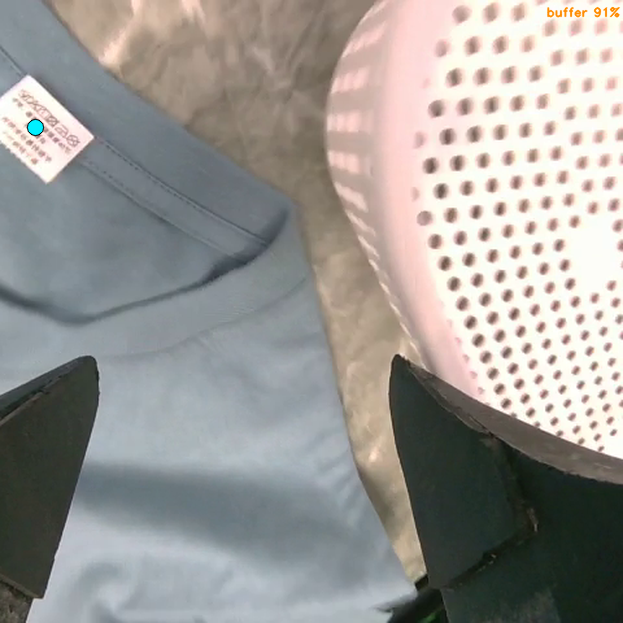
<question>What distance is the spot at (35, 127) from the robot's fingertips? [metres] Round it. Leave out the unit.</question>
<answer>0.10</answer>
